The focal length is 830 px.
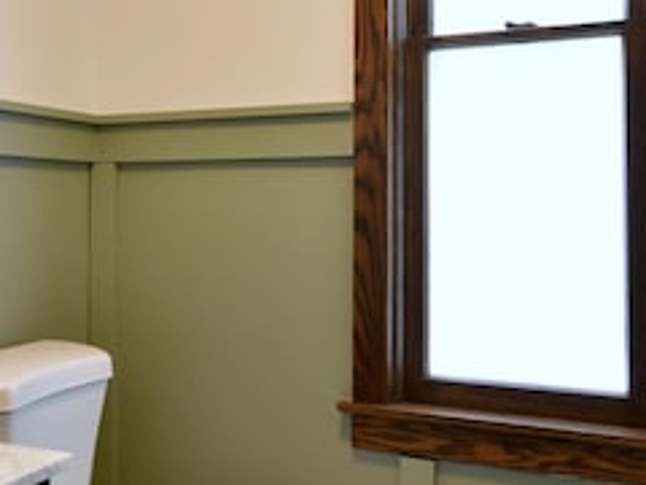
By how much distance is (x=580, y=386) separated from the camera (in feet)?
5.73

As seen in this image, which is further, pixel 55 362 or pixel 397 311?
pixel 397 311

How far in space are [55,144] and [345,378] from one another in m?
0.84

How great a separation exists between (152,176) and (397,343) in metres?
0.69

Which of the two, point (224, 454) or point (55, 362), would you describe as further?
point (224, 454)

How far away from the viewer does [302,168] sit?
1.83 m

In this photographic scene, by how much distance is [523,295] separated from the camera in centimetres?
178

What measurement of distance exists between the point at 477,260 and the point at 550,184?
21cm

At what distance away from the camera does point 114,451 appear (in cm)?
200

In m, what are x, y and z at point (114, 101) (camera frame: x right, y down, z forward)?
(-0.52, -0.35, 1.97)

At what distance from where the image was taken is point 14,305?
5.70 ft

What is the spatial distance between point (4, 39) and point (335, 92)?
2.37 ft

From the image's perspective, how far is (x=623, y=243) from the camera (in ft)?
5.61

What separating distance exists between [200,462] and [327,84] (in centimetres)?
91

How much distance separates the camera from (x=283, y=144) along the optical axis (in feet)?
5.99

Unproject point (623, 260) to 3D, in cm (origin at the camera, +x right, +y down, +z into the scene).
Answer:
(56, 3, 171)

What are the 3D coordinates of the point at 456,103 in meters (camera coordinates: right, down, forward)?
(0.27, -0.29, 1.80)

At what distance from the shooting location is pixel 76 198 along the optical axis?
1948mm

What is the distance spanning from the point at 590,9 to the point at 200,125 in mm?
839

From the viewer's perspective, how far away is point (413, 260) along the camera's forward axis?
1.81m

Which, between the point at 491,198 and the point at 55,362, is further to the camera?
the point at 491,198
